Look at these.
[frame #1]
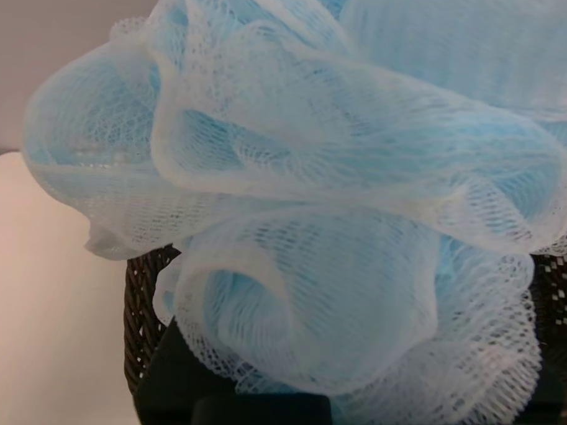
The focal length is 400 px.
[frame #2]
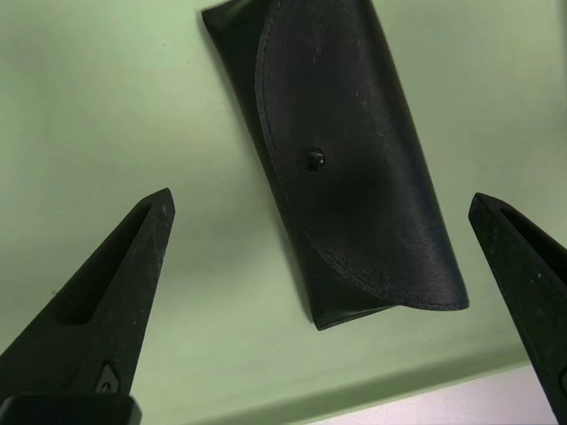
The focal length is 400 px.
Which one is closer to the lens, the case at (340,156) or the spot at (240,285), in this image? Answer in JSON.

{"value": "case at (340,156)"}

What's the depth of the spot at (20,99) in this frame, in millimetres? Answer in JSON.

{"value_mm": 184}

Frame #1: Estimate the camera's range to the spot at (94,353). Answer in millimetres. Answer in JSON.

{"value_mm": 315}

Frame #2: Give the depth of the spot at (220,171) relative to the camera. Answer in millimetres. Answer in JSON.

{"value_mm": 197}

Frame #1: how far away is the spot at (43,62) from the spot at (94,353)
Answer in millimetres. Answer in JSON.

{"value_mm": 217}

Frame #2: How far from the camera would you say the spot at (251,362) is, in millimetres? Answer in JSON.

{"value_mm": 204}

